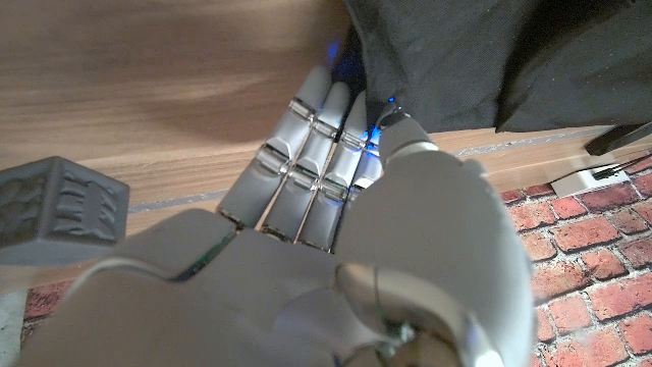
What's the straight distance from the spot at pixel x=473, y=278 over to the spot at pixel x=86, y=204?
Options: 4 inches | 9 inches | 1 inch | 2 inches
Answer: 9 inches
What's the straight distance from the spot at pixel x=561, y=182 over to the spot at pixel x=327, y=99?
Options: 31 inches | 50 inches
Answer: 31 inches
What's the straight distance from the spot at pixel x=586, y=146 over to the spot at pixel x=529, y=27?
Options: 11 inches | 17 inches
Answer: 17 inches
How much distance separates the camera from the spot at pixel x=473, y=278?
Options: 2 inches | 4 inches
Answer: 2 inches
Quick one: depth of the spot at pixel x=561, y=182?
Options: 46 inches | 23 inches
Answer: 23 inches
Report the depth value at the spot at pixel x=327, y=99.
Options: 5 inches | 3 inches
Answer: 5 inches
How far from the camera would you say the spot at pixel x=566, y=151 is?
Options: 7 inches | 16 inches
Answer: 16 inches
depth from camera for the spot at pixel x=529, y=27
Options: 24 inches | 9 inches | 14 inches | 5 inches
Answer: 5 inches
